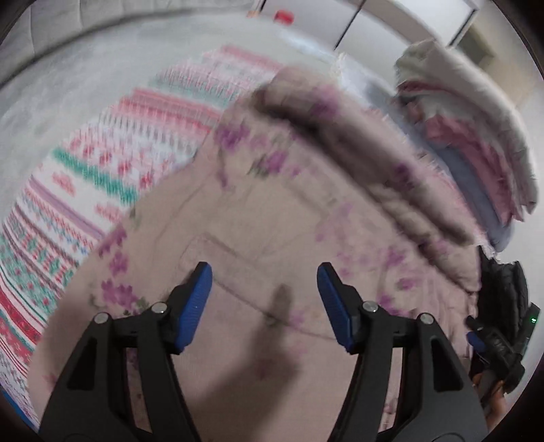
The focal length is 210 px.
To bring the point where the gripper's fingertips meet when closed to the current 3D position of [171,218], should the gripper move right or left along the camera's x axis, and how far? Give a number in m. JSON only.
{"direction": "left", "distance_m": 0.064}

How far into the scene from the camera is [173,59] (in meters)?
0.306

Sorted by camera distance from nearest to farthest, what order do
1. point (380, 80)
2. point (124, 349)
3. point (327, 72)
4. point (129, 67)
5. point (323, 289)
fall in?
point (124, 349) < point (323, 289) < point (129, 67) < point (327, 72) < point (380, 80)

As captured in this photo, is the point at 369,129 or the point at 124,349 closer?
the point at 124,349

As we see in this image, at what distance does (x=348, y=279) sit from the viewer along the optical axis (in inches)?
6.59

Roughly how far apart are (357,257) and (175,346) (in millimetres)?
170

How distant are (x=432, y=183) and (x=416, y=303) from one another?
0.160m

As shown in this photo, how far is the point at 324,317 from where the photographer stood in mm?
145

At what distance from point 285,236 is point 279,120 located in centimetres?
13.7

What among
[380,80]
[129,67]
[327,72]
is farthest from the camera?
[380,80]

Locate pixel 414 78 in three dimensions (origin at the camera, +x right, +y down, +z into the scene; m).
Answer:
(0.488, -0.448, 0.428)

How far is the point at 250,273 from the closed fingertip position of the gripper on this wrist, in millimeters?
13

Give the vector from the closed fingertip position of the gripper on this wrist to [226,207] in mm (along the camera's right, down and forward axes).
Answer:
(-27, -42, 26)

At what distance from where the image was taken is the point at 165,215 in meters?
0.139

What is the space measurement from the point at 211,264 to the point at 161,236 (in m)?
0.039

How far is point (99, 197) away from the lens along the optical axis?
0.507 feet

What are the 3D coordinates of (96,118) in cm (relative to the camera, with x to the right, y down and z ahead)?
(-22.5, -13.3, 19.1)

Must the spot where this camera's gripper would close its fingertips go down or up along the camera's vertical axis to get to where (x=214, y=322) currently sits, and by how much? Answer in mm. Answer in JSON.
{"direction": "down", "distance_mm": 31}

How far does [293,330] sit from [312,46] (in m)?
1.071

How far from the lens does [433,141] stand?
0.467 meters

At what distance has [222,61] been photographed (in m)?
0.352

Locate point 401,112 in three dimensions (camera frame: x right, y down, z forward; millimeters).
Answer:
(504, -384, 569)

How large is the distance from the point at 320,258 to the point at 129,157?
215 mm

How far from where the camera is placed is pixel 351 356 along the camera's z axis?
136 mm

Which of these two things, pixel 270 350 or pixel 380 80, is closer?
pixel 270 350

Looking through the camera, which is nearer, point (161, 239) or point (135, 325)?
point (135, 325)

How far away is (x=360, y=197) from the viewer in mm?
221
